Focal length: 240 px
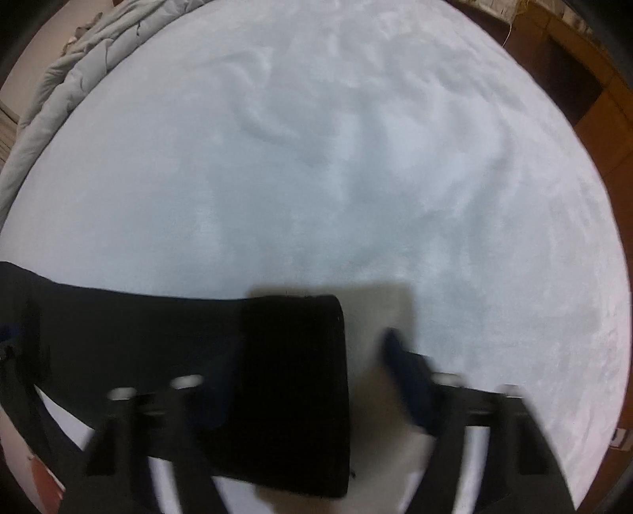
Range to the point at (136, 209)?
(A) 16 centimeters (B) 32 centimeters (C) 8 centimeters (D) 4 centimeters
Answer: A
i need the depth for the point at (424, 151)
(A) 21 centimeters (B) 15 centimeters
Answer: B
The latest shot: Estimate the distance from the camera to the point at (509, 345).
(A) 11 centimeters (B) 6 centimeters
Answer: A
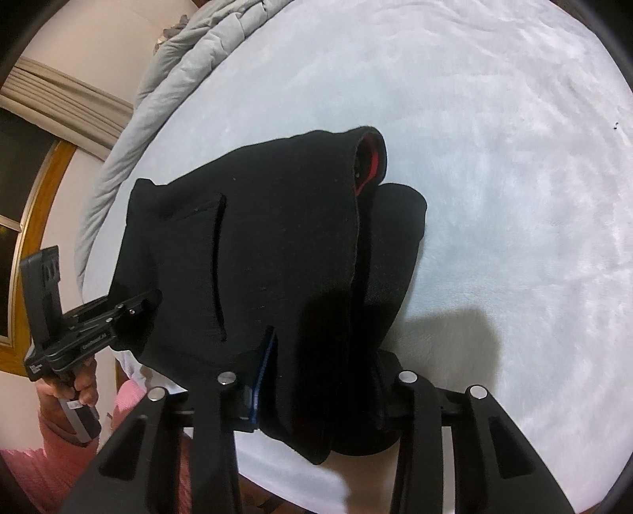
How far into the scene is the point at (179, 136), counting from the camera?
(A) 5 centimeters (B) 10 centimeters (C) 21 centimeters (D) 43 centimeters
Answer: D
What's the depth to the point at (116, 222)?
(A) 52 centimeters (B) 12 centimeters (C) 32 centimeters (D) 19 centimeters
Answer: A
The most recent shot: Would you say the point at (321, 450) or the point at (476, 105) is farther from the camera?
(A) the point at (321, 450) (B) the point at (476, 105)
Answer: B
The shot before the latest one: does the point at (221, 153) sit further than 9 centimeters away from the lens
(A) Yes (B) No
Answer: A
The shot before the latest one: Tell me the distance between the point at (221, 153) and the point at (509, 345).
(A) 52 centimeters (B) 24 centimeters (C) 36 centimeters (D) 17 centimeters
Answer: B
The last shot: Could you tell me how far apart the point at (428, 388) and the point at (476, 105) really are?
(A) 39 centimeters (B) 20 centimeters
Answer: B
